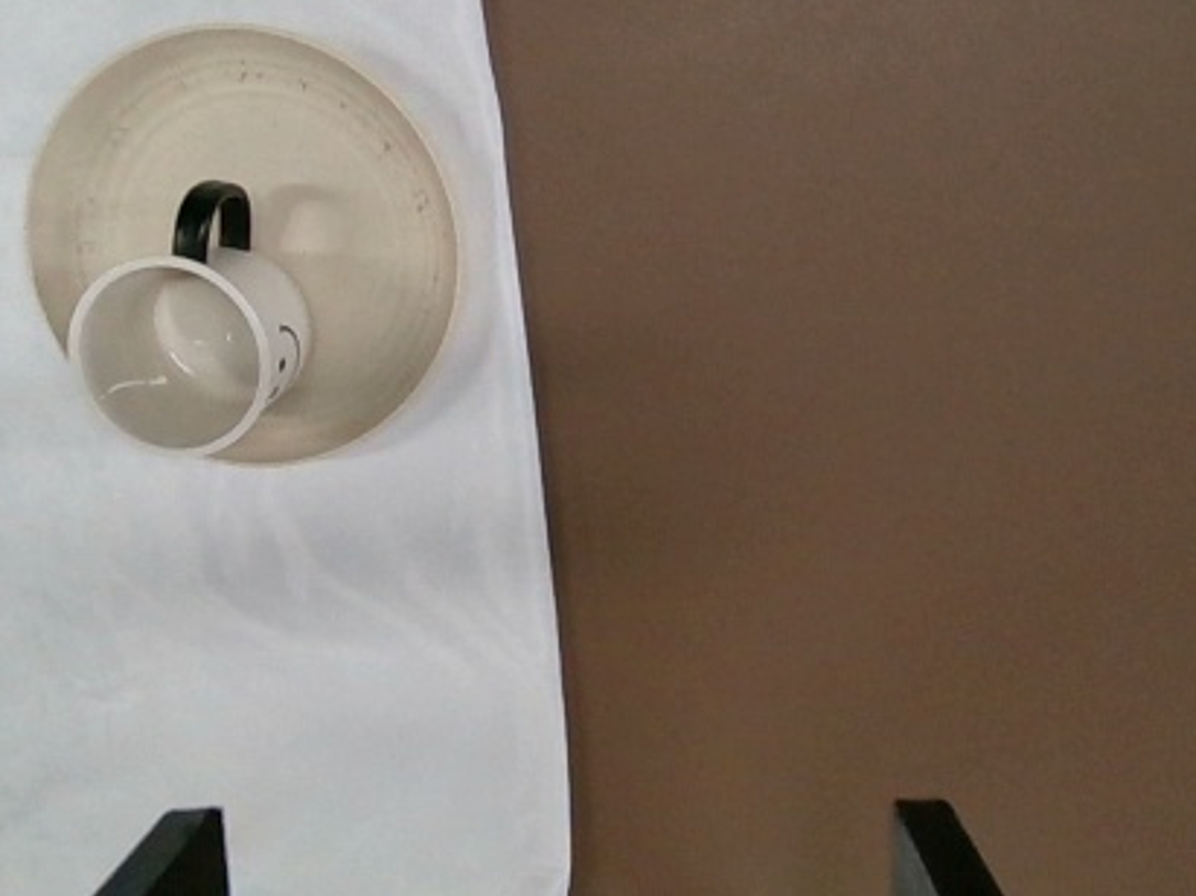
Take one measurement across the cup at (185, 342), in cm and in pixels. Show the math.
Physical size ~ 11.0 cm
Edge pixels: (107, 418), (270, 261)
Size in the image = sqrt((270 - 107)**2 + (418 - 261)**2) = 226 px
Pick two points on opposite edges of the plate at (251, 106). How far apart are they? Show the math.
Physical size ~ 22.8 cm
Edge pixels: (64, 106), (431, 364)
Size in the image = sqrt((431 - 64)**2 + (364 - 106)**2) = 449 px
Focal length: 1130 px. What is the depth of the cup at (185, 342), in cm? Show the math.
Distance = focal length * physical size / size in the image = 1130 * 11.0 / 226 = 55.0 cm
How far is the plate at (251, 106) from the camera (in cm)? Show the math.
Distance = focal length * physical size / size in the image = 1130 * 22.8 / 449 = 57.4 cm
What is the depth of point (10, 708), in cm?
66.4
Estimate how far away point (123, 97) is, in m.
0.573
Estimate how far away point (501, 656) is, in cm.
64.9
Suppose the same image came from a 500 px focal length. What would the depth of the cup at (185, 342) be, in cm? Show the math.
Distance = focal length * physical size / size in the image = 500 * 11.0 / 226 = 24.3 cm
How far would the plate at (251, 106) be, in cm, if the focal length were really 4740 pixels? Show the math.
Distance = focal length * physical size / size in the image = 4740 * 22.8 / 449 = 240.7 cm
